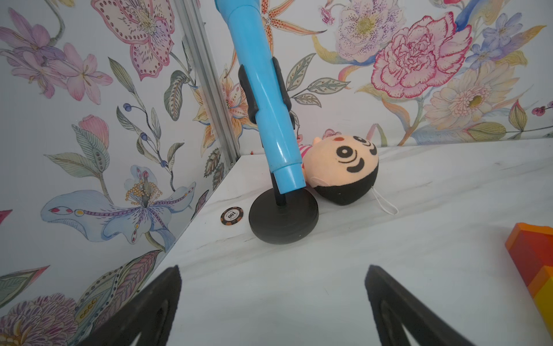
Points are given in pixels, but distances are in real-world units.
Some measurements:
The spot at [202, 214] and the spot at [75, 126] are 212 mm apart.
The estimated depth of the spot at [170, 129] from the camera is 392 mm.
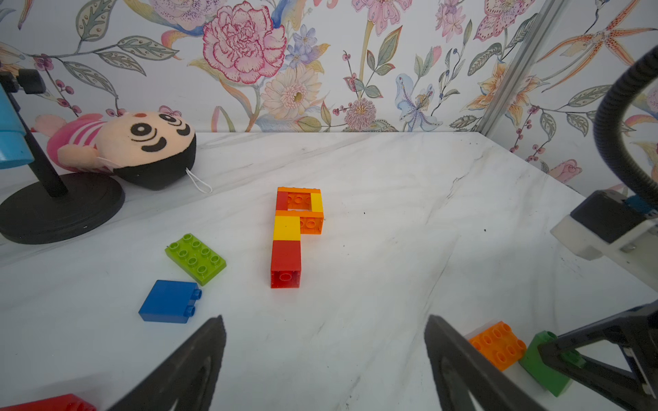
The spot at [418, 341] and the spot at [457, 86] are 688 mm apart.
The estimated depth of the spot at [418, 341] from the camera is 236 mm.
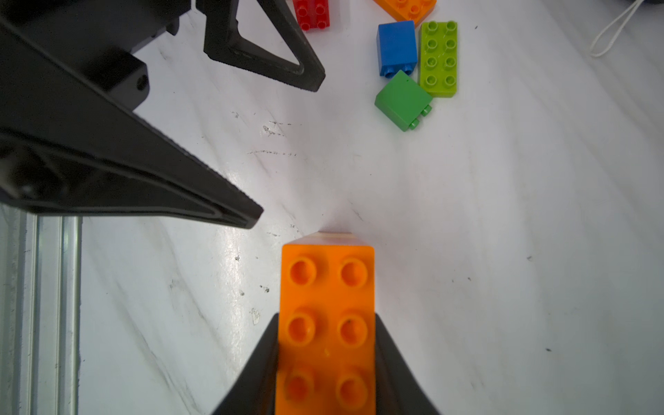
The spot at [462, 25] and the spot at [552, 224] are 186 mm apart.
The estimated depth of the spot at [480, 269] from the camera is 199 mm.
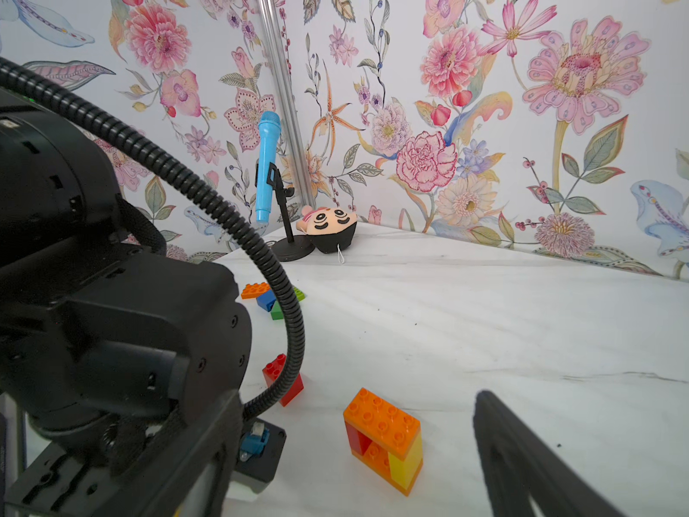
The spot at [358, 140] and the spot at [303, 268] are 350 mm apart.
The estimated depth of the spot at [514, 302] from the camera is 438 mm.
